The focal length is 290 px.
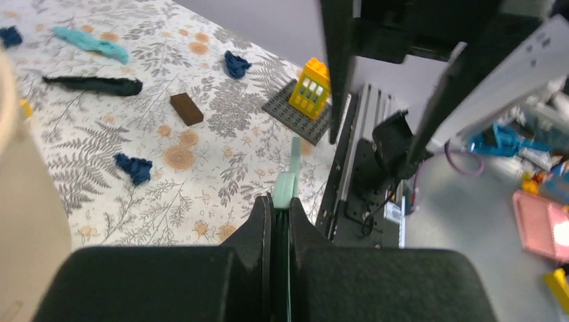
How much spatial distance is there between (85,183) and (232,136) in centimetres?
22.3

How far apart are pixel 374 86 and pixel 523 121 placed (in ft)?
1.895

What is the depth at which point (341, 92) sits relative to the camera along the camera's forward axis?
0.208m

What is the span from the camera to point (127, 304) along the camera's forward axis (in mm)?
30

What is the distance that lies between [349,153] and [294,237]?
0.504 meters

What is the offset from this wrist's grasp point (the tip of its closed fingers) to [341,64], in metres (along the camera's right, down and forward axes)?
(0.040, -0.086, 0.045)

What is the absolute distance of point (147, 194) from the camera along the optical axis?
39.1 centimetres

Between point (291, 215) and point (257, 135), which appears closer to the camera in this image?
point (291, 215)

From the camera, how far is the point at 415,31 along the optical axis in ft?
0.599

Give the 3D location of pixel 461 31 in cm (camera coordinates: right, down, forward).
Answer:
(10.4, -7.8, 16.9)

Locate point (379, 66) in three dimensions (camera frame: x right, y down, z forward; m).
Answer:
(0.231, -0.242, 0.710)

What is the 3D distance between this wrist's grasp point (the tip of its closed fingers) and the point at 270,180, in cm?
32.7

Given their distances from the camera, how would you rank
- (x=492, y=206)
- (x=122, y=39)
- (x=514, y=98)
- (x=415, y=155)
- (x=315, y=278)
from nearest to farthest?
(x=315, y=278) < (x=415, y=155) < (x=514, y=98) < (x=122, y=39) < (x=492, y=206)

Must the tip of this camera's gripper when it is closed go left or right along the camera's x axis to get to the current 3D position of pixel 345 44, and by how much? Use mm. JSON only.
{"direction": "right", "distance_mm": 40}

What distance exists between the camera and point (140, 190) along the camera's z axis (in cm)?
39.1

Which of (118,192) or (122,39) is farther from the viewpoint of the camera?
(122,39)

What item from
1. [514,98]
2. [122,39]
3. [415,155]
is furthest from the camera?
[122,39]

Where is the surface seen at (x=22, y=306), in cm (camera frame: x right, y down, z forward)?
(-20.7, 11.2, 22.6)

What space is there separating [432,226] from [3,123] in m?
0.597

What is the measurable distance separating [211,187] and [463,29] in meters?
0.358

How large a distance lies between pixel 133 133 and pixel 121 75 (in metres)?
0.127

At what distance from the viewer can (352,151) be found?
22.81 inches

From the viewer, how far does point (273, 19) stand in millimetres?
688

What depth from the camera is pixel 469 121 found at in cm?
38.2

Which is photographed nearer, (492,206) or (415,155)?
(415,155)

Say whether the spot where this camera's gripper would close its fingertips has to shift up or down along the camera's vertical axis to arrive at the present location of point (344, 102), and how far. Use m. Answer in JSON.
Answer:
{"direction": "up", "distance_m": 0.065}

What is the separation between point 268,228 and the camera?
99 millimetres
